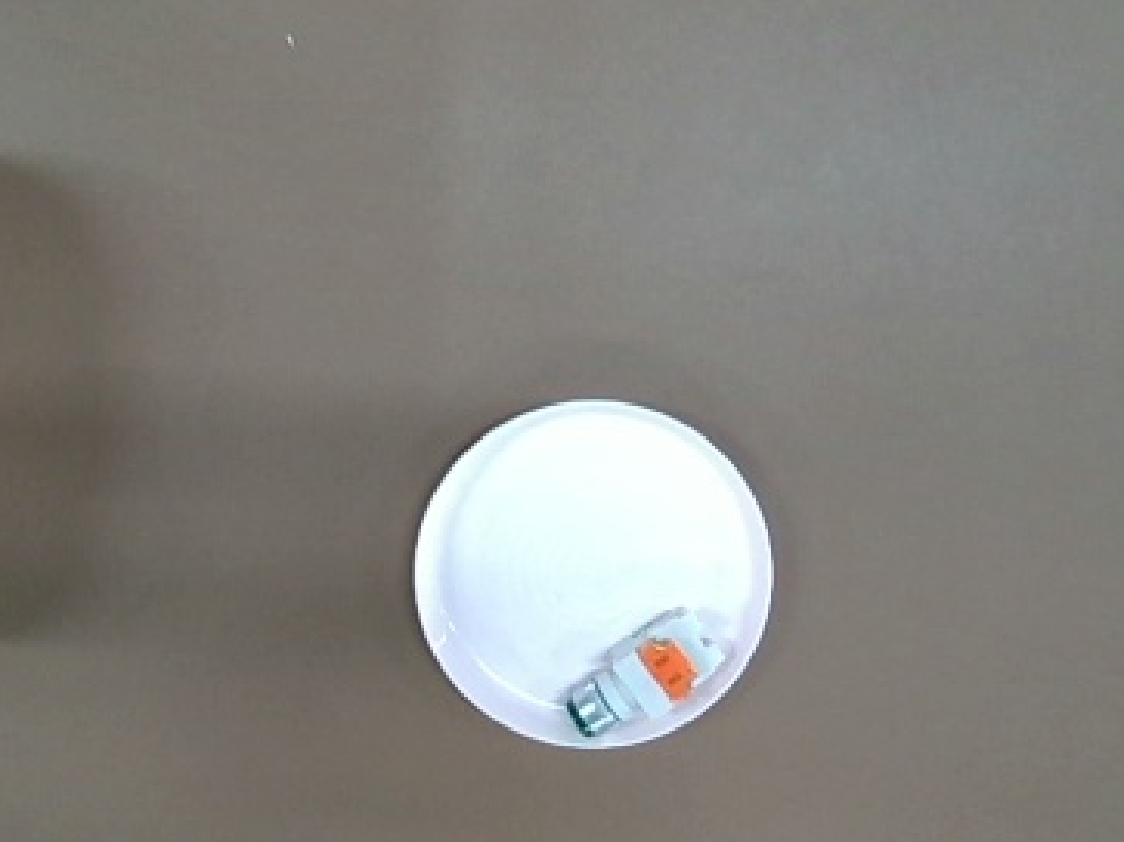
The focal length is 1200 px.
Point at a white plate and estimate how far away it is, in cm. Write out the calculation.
Position in the image: (512, 533)
Edge pixels: (413, 575), (772, 575)
Size in pixels = 772 − 413 = 359 px
Real size ≈ 18.6 cm
Depth = focal length × real size ÷ size in pixels = 1200 × 18.6 ÷ 359 = 62.2 cm
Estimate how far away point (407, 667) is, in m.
0.646
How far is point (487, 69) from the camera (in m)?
0.597
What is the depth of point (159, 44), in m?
0.598
